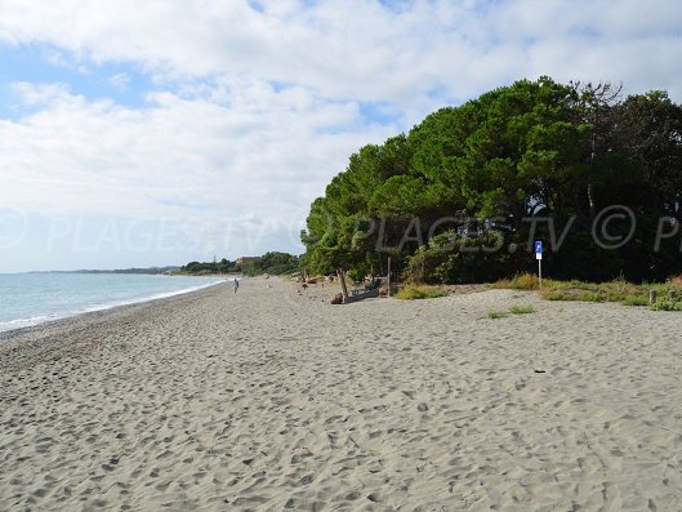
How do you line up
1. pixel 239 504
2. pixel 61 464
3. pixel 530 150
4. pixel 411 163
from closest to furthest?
pixel 239 504, pixel 61 464, pixel 530 150, pixel 411 163

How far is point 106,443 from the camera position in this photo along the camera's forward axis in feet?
19.1

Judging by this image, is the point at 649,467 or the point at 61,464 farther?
the point at 61,464

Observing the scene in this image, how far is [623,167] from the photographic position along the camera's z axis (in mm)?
23720

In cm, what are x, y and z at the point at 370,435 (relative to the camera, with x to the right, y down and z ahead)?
(32, 193, 542)

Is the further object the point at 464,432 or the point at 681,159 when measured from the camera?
the point at 681,159

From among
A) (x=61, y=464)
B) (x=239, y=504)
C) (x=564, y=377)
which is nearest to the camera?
(x=239, y=504)

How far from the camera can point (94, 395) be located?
8.20 metres

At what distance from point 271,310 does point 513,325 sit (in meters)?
12.8

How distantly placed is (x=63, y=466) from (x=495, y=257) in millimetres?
21455

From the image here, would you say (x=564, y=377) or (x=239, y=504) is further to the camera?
(x=564, y=377)

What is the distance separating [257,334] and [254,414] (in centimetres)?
746

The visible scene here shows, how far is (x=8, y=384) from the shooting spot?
9834 mm

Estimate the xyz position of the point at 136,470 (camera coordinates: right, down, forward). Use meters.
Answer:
(-2.02, 2.11, 4.97)

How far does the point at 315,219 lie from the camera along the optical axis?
41.1m

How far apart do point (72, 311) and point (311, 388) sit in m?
30.9

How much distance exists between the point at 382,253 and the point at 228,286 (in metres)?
43.9

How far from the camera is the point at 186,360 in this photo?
1068 centimetres

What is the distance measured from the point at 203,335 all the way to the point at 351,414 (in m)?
9.63

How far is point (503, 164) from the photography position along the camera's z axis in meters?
22.1

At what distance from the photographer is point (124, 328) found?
19976 mm

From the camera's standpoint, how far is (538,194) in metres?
27.3

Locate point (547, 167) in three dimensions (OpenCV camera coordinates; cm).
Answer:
(882, -380, 2140)
